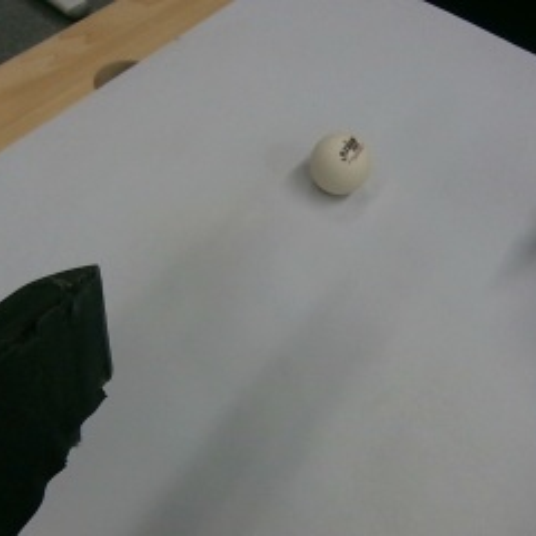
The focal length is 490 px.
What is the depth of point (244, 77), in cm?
38.1
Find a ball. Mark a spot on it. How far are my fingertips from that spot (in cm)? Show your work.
Where the fingertips would meet: at (342, 300), depth ≈ 11.4 cm
Ball: at (340, 164), depth ≈ 30.1 cm
Forward = object depth - fingertip depth = 30.1 - 11.4 = 18.7 cm
Right of the fingertips ≈ 1.5 cm
Down from the fingertips ≈ -7.2 cm
Straight-line distance = √(forward² + right² + down²) = √(18.7² + 1.5² + (-7.2)²) = 20.1 cm
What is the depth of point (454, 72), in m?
0.412
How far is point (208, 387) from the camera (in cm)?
25.7
